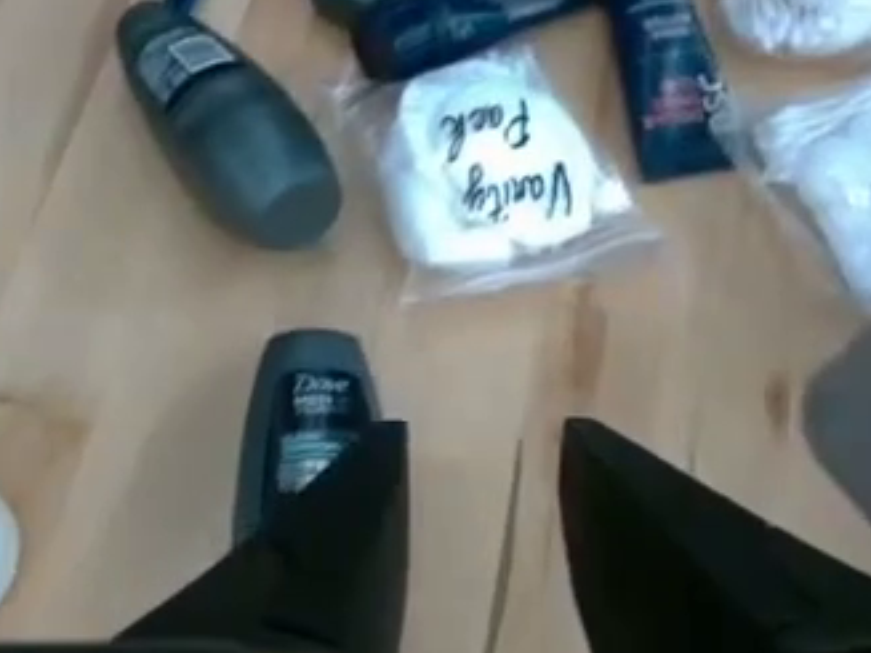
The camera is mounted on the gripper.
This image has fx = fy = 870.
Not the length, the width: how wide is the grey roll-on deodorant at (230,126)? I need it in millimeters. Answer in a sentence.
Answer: The span of the grey roll-on deodorant at (230,126) from edge to edge is 43 mm.
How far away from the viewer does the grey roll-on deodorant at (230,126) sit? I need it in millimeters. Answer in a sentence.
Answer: Relative to the camera, the grey roll-on deodorant at (230,126) sits at a depth of 270 mm.
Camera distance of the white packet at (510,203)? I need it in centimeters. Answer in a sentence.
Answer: Looking through the camera, the white packet at (510,203) is about 28.6 cm away.
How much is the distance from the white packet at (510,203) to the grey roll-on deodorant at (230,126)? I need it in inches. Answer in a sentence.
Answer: The grey roll-on deodorant at (230,126) lies at a distance from the white packet at (510,203) of about 3.6 in.
